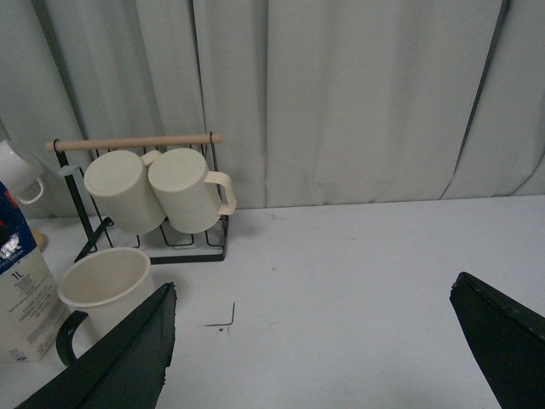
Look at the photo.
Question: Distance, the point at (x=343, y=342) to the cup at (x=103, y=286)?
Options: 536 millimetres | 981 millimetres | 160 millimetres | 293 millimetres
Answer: 293 millimetres

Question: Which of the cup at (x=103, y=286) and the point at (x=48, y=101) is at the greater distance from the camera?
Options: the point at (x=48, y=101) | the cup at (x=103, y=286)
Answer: the point at (x=48, y=101)

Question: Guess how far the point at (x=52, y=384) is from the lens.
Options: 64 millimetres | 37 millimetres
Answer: 64 millimetres

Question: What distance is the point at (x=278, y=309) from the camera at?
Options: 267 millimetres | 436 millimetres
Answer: 436 millimetres

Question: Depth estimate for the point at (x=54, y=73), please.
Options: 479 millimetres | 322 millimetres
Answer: 479 millimetres

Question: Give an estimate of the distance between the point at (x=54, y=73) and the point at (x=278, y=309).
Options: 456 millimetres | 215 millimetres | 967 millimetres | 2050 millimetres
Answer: 456 millimetres

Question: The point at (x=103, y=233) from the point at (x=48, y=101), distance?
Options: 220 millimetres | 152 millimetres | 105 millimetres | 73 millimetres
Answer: 220 millimetres

